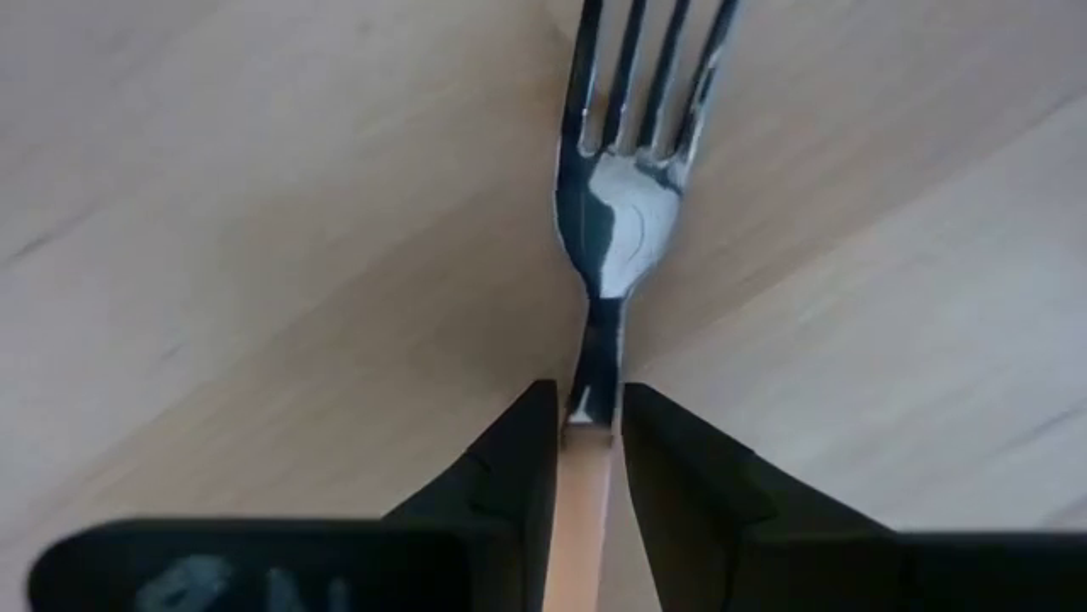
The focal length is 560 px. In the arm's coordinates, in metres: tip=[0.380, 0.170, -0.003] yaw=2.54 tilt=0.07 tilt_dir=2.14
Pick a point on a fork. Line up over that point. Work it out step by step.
Fork: at (620, 186)
Going straight down, the gripper lands at: (597, 400)
Error right in the image ~ 0.003 m
Error up in the image ~ 0.041 m
Image right, in the arm's axes = (cos(yaw), sin(yaw)) = (cos(2.54), sin(2.54)) = (-0.824, 0.566)
Image up, in the arm's axes = (-sin(yaw), cos(yaw)) = (-0.566, -0.824)
Move = error right * image right + error up * image up = 0.003 * (-0.824, 0.566) + 0.041 * (-0.566, -0.824) = (-0.026, -0.032) m
Goal = tip + move = (0.380, 0.170) + (-0.026, -0.032) = (0.354, 0.138) m
Distance to move = sqrt((-0.026)**2 + (-0.032)**2) = 0.041 m
Lined up already (within 0.02 m)? 0.041 >= 0.02, so no
